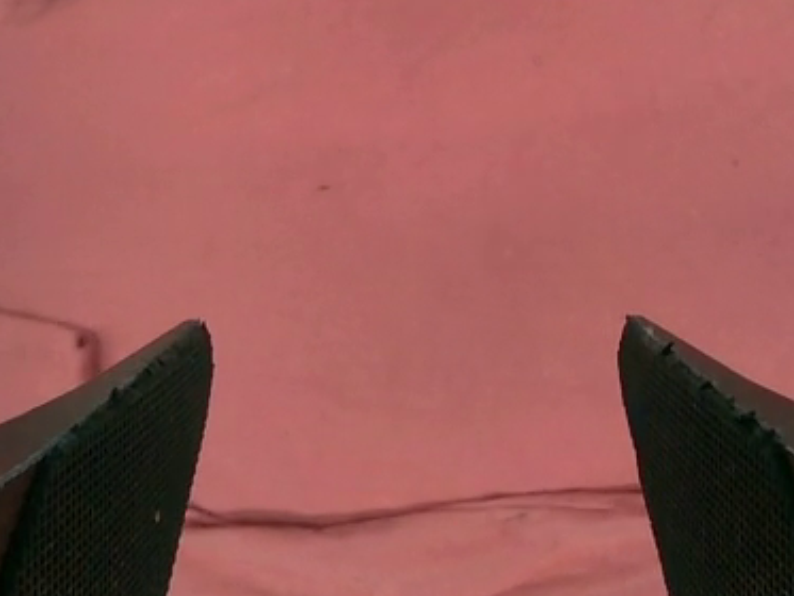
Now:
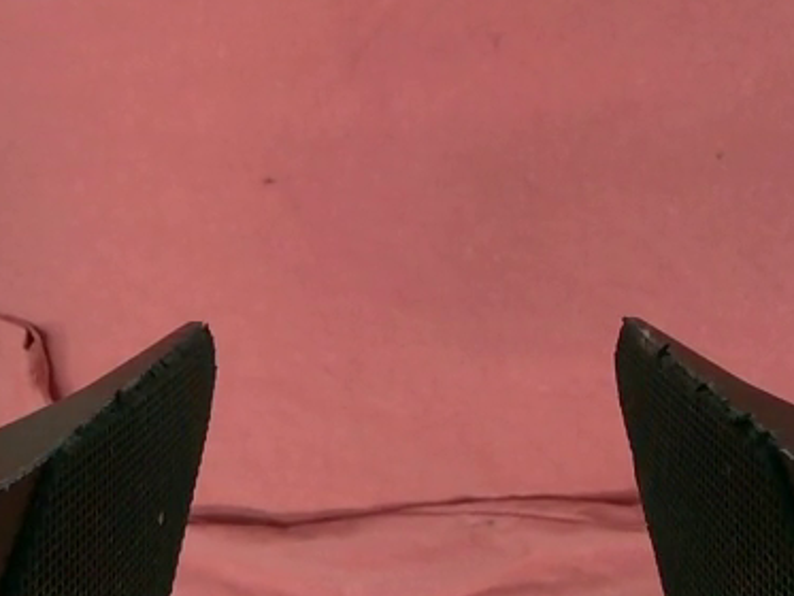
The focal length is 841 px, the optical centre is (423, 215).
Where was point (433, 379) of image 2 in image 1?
[471, 376]
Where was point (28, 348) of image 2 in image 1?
[79, 351]
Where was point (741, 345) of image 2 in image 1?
[757, 337]
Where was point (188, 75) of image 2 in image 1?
[254, 90]
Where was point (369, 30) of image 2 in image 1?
[424, 51]
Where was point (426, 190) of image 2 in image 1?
[471, 195]
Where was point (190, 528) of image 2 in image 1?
[225, 532]
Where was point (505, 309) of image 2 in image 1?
[541, 306]
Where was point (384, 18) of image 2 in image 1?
[438, 39]
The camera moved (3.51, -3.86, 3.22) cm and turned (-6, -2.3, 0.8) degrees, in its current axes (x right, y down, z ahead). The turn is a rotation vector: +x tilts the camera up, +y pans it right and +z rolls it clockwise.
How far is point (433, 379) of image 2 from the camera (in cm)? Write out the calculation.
In image 1: (471, 376)
Lens distortion: small
With the camera's turn undone = (471, 376) rotated by (6, 2.3, -0.8) degrees = (506, 286)
Disparity in y = 286 - 379 = -93 px
Pixels from centre = 286 - 215 = 71 px
Depth = (focal length · move down - pixels from centre · move ahead) / disparity = (841 · (-3.86) - 71 · 3.22) / (-93) = (-3246.26 - 228.62) / (-93) = -3474.88 / (-93) = 37.4 cm
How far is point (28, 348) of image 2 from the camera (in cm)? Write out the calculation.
In image 1: (79, 351)
Lens distortion: small
With the camera's turn undone = (79, 351) rotated by (6, 2.3, -0.8) degrees = (123, 265)
Disparity in x = 123 - 28 = 95 px
Pixels from centre = 123 - 423 = -300 px
Depth = (focal length · move right - pixels from centre · move ahead) / disparity = (841 · 3.51 - (-300) · 3.22) / 95 = (2951.91 - (-966)) / 95 = 3917.91 / 95 = 41.2 cm
